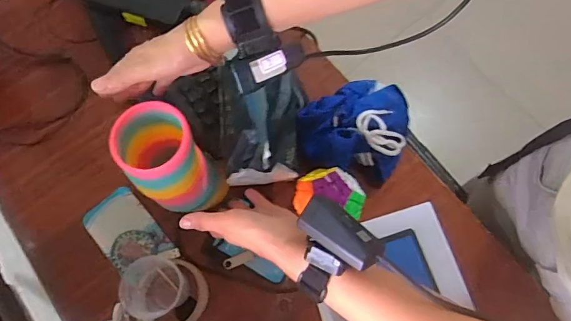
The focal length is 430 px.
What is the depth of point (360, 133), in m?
0.52
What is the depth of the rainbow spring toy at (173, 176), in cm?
50.4
